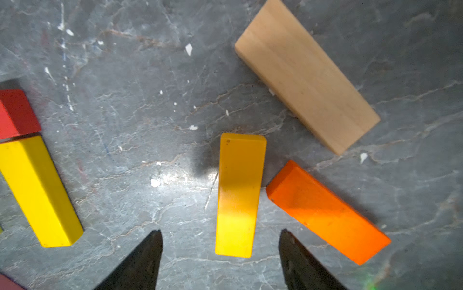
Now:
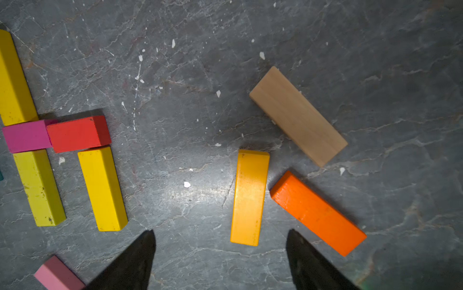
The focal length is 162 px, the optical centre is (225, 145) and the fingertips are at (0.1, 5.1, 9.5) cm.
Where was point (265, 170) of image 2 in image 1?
[260, 160]
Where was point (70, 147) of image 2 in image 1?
out of view
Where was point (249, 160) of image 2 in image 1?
[236, 147]
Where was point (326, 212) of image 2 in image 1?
[340, 212]
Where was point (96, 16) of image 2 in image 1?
out of view
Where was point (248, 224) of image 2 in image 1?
[238, 230]
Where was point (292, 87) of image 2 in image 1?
[302, 29]
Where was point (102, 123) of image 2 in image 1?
[18, 102]
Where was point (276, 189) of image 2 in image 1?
[275, 184]
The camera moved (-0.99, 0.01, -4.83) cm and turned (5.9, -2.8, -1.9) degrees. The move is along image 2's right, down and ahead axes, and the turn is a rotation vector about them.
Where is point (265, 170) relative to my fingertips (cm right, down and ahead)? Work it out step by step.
Same point in image 1: (260, 160)
Lens distortion: small, but non-square pixels can throw off triangulation
Estimated depth ≈ 15.2 cm
Right of the camera ≈ 3.8 cm
Down from the camera ≈ 2.2 cm
From the fingertips = (right, down, depth) - fingertips = (3.8, 2.2, 15.2) - (0.1, 5.1, 9.5) = (3.7, -2.9, 5.7) cm
Is that point where the fingertips would close? no
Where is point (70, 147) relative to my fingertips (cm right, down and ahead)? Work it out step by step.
Same point in image 1: out of view, so can't triangulate
Estimated depth ≈ 17.5 cm
Right of the camera = (x - centre x) · depth / focal length = (70 - 225) · 17.5 / 162 = -16.7 cm
Down from the camera = (y - centre y) · depth / focal length = (147 - 145) · 17.5 / 162 = 0.2 cm
From the fingertips = (right, down, depth) - fingertips = (-16.7, 0.2, 17.5) - (0.1, 5.1, 9.5) = (-16.8, -4.9, 8.0) cm
Is that point where the fingertips would close? no
